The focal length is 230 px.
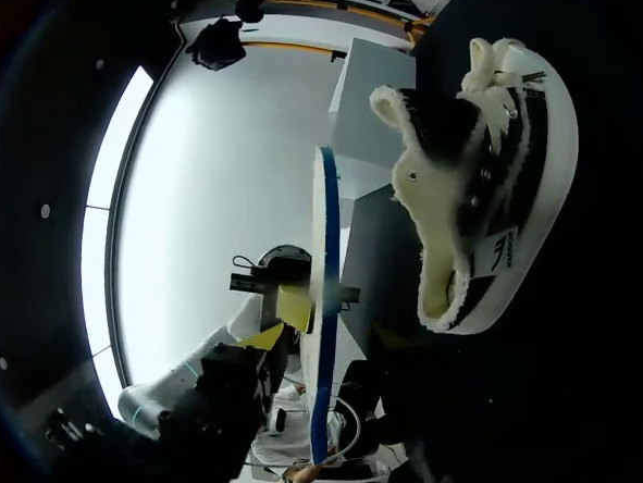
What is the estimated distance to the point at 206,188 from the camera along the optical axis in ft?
4.525

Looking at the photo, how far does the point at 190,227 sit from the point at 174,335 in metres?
0.837

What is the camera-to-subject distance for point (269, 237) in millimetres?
1425

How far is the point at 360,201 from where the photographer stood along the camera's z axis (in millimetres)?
641

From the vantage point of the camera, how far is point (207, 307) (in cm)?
139.8

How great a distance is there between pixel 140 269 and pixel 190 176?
2.661ft

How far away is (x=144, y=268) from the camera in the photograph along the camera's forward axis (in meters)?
1.346

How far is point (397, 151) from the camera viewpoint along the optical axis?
349mm

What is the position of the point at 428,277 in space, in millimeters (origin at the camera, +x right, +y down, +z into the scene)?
(97, 33, 190)

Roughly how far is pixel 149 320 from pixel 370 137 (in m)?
1.926

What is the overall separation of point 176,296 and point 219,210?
700 mm

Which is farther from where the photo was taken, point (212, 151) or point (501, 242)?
point (212, 151)

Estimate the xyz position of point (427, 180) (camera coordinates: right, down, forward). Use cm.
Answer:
(8.5, -5.1, 16.8)

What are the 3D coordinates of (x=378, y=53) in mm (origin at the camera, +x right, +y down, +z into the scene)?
(108, -376, 332)

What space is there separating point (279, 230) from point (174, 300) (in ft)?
3.094

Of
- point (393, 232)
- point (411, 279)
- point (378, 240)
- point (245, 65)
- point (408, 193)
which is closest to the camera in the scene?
point (408, 193)

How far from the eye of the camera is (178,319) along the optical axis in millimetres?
1377

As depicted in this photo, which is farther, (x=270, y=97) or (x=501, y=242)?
(x=270, y=97)

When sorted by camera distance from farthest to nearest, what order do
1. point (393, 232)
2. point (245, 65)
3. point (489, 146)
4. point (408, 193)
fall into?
point (245, 65), point (393, 232), point (408, 193), point (489, 146)

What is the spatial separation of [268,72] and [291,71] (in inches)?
7.05

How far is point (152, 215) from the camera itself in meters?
1.342

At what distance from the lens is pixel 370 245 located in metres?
0.504

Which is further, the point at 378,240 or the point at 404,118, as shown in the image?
the point at 378,240
